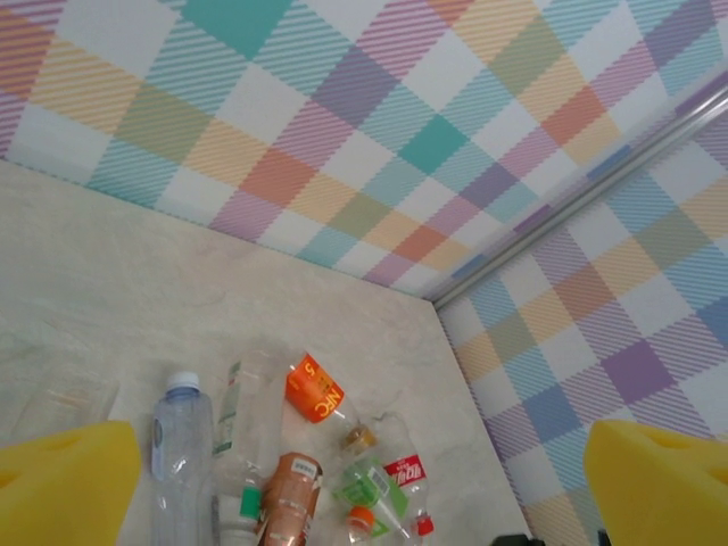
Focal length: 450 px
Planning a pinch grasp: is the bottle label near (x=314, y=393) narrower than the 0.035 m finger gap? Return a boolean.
False
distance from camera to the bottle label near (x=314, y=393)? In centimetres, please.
56.1
